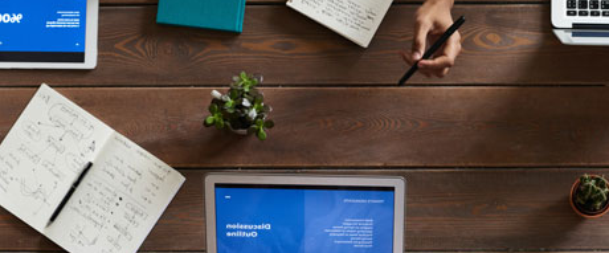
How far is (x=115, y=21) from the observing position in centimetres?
161

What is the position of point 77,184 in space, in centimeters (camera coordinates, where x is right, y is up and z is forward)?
(-51, -13, 158)

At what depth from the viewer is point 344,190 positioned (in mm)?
1452

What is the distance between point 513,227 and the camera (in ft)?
5.07

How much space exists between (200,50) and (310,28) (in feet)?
0.84

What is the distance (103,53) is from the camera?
161cm

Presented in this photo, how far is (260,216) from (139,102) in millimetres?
392

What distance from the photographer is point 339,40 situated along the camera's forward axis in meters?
1.59

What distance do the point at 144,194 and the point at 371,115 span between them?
534mm

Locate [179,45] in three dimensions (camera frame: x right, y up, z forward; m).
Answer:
(-0.29, 0.18, 1.60)

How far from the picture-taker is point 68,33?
160cm

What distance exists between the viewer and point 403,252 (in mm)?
1487

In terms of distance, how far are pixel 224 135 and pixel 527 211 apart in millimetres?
695

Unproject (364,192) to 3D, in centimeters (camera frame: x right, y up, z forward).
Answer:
(13, -14, 146)

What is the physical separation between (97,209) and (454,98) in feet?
2.74

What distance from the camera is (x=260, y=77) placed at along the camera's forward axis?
5.17ft

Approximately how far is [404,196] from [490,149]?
0.82 feet

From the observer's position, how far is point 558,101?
156cm
